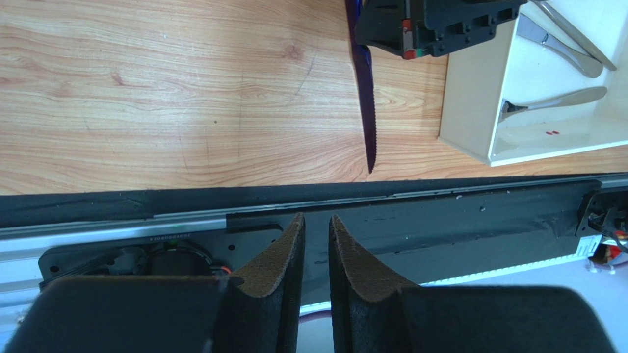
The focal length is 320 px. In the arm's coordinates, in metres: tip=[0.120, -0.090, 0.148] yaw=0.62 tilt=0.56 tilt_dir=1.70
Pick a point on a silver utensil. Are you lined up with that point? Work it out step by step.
Silver utensil: at (589, 66)
Going straight down, the gripper lands at: (271, 139)
Error right in the picture ≈ 0.350 m
Error up in the picture ≈ 0.060 m
Picture right, in the arm's axes = (cos(yaw), sin(yaw)) = (cos(0.62), sin(0.62)) = (0.814, 0.581)
Picture up, in the arm's axes = (-sin(yaw), cos(yaw)) = (-0.581, 0.814)
Move = error right · picture right + error up · picture up = 0.350 · (0.814, 0.581) + 0.060 · (-0.581, 0.814) = (0.250, 0.252) m
Goal = tip + move = (0.120, -0.090) + (0.250, 0.252) = (0.370, 0.162) m
Distance to move = √(0.250² + 0.252²) = 0.355 m
Lined up (within 0.02 m)? 0.355 ≥ 0.02, so no
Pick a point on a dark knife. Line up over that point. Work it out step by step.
Dark knife: at (360, 53)
Going straight down, the gripper lands at: (271, 139)
Error right in the picture ≈ 0.079 m
Error up in the picture ≈ 0.071 m
Picture right, in the arm's axes = (cos(yaw), sin(yaw)) = (cos(0.62), sin(0.62)) = (0.814, 0.581)
Picture up, in the arm's axes = (-sin(yaw), cos(yaw)) = (-0.581, 0.814)
Move = error right · picture right + error up · picture up = 0.079 · (0.814, 0.581) + 0.071 · (-0.581, 0.814) = (0.023, 0.104) m
Goal = tip + move = (0.120, -0.090) + (0.023, 0.104) = (0.143, 0.014) m
Distance to move = √(0.023² + 0.104²) = 0.107 m
Lined up before the move (within 0.02 m)? 0.107 ≥ 0.02, so no
